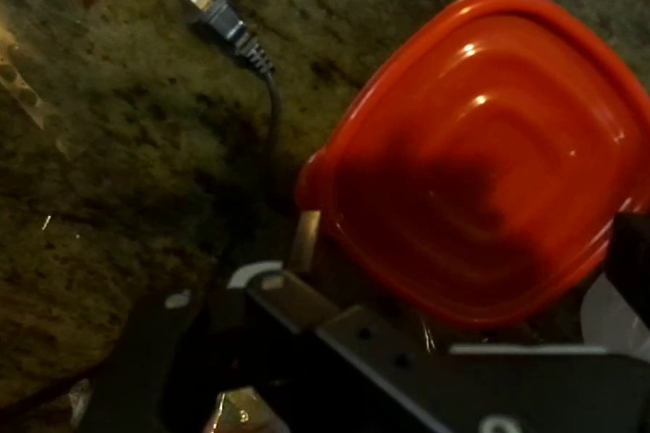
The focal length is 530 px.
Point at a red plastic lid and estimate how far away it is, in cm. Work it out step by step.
Location: (470, 178)
Edges: (383, 283), (601, 41)
Size in pixels = sqrt((601 - 383)^2 + (283 - 41)^2) = 326 px
Actual size ≈ 15.6 cm
Depth = focal length * actual size / size in pixels = 530 * 15.6 / 326 = 25.4 cm
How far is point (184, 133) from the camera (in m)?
0.248
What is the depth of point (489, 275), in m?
0.285
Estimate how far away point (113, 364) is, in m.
0.090
